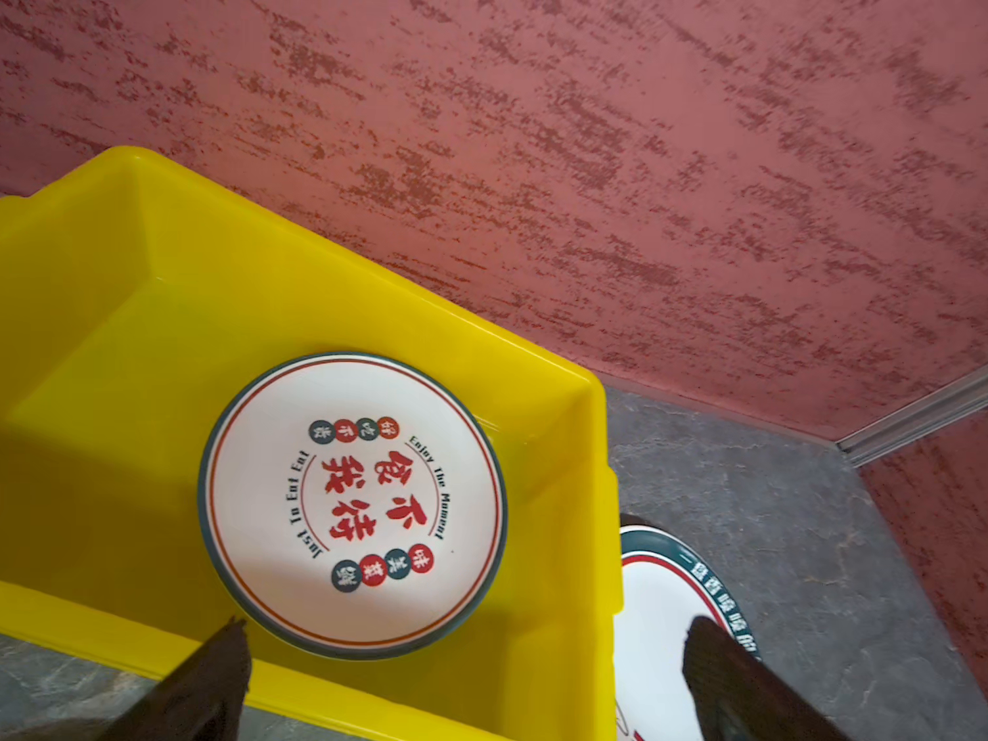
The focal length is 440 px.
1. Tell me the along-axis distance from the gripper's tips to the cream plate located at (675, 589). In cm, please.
20.9 centimeters.
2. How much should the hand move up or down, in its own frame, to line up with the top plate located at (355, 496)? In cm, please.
10.6 centimeters down.
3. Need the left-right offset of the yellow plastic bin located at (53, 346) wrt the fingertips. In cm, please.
25.3 centimeters left.
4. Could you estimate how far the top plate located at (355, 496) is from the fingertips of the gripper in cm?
21.9 centimeters.
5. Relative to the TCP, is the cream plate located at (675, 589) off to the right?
Yes.
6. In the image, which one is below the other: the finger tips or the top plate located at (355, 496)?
The finger tips.
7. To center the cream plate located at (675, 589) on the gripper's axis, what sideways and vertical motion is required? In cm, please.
18.4 centimeters right, then 22.9 centimeters down.
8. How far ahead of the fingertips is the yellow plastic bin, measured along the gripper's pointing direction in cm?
19.8 centimeters.
